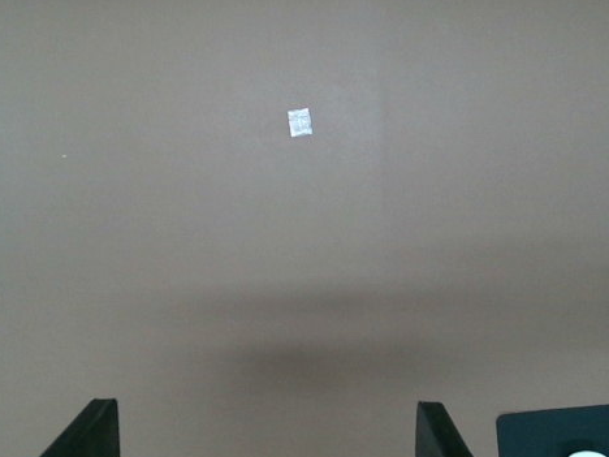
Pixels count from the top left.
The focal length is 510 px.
### I'd like the distance from the camera to the small white tag at x=299, y=125. Roughly is fine. Tell me briefly.
I'd say 0.57 m.

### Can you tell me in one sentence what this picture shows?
A mostly bare grey-brown surface with a small, shiny whitish square on it, two dark gripper tips at the bottom edge, and part of a dark object with a white round area in the lower right corner.

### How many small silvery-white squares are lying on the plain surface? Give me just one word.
One

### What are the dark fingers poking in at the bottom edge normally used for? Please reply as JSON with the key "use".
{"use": "gripping and picking up objects"}

### How much is the distance from point x=449, y=65 to the small white tag at x=299, y=125? Roughly is fine. Tell me briefly.
I'd say 0.18 m.

